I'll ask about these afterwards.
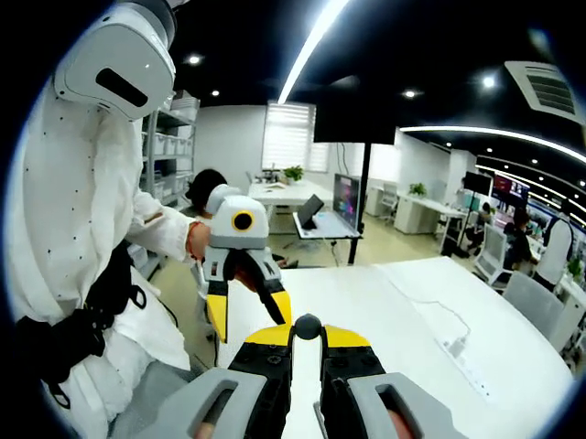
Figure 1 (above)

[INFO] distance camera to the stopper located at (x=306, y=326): 11.3 cm
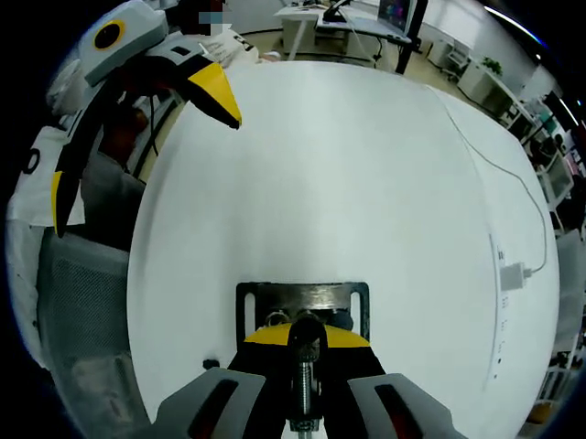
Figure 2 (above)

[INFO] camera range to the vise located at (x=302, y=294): 14.8 cm
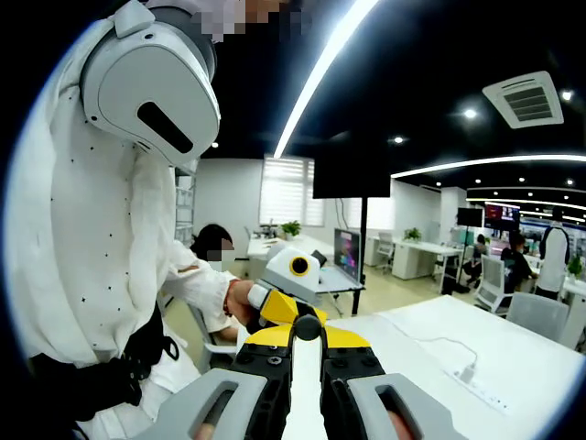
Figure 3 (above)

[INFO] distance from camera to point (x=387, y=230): 514.3 cm
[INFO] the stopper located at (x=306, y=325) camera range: 11.2 cm
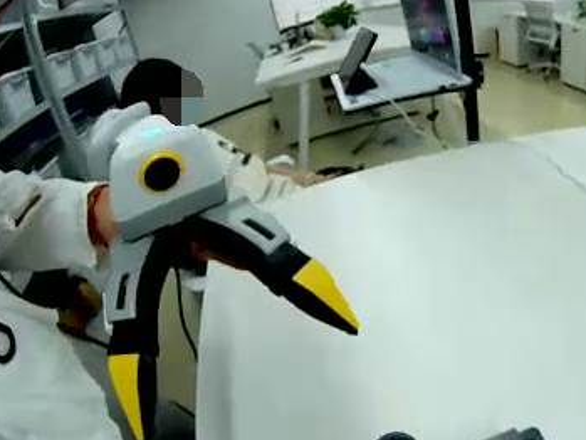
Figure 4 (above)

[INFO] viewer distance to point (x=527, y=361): 25.7 cm
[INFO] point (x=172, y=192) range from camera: 21.4 cm
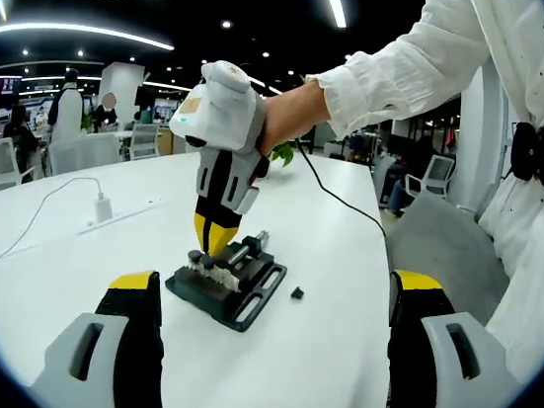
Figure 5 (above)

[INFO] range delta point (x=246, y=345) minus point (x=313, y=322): -4.3 cm
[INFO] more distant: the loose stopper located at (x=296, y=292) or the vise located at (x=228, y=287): The loose stopper
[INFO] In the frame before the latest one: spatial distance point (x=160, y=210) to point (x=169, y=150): 4.1 cm
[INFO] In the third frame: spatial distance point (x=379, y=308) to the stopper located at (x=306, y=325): 274.0 cm
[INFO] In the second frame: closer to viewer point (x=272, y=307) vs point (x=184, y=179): Point (x=272, y=307)
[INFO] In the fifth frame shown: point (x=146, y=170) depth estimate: 80.1 cm
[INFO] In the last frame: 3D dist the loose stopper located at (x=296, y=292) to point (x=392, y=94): 28.7 cm
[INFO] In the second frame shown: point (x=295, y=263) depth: 20.0 cm
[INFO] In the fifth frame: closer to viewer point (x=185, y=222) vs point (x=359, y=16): Point (x=185, y=222)
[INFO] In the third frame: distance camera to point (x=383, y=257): 439.6 cm
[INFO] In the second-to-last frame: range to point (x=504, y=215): 42.6 cm
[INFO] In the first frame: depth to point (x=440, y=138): 416.6 cm
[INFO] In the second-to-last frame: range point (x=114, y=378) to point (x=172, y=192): 11.2 cm
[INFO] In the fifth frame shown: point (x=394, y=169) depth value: 247.1 cm
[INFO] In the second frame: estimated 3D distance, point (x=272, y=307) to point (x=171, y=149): 29.6 cm
